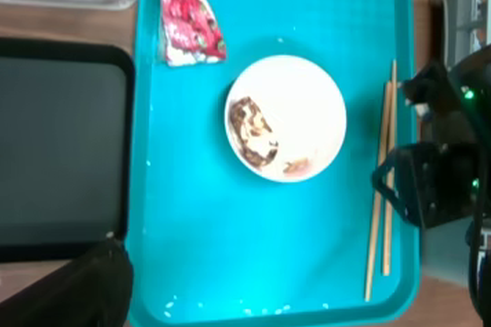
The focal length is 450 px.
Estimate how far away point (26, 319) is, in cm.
6.1
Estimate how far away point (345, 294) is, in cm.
47.4
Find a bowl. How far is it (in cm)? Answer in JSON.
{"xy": [286, 106], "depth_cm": 46.2}
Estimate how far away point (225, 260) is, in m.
0.44
